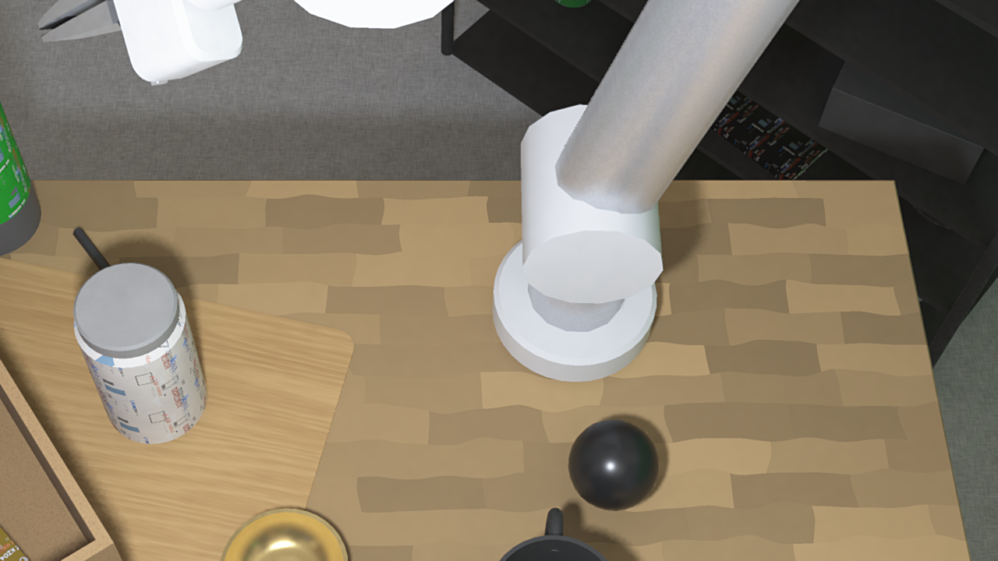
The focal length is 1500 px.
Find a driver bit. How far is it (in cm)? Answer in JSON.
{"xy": [90, 248], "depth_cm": 120.4}
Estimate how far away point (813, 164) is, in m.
1.979
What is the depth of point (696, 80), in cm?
89.4
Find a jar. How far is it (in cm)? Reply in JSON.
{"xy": [140, 352], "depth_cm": 101.0}
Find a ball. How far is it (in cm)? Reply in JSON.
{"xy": [614, 464], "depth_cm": 106.6}
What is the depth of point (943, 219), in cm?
176.1
